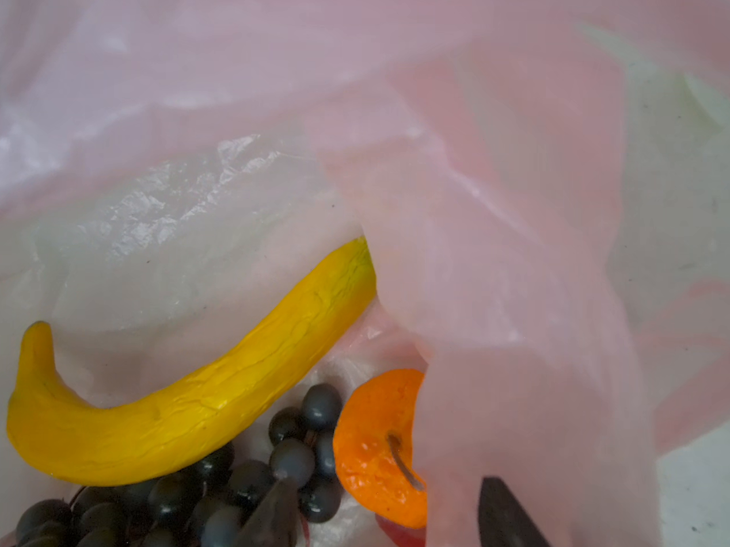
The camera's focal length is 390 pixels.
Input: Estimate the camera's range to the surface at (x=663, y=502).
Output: About 141 millimetres
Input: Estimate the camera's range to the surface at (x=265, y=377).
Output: About 156 millimetres
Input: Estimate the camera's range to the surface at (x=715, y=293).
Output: About 147 millimetres
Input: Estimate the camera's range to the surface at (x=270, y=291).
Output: About 201 millimetres
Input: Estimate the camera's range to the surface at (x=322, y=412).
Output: About 166 millimetres
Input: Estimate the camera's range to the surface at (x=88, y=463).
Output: About 158 millimetres
